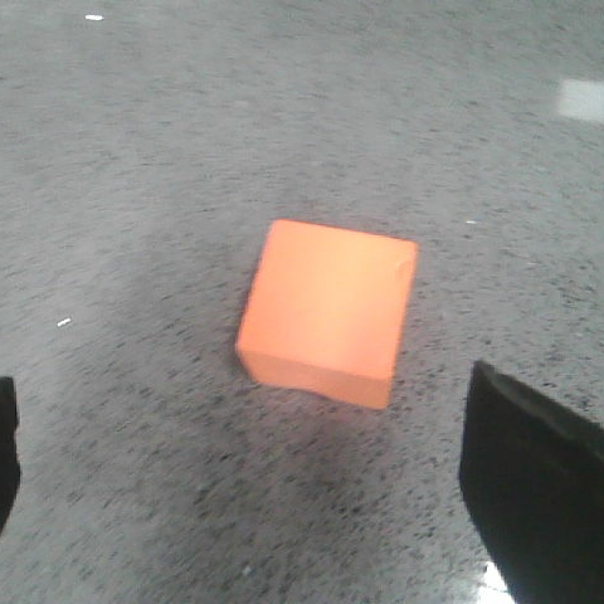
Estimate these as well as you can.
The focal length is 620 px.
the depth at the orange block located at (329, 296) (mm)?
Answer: 253
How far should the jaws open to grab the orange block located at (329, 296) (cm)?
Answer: 6.2
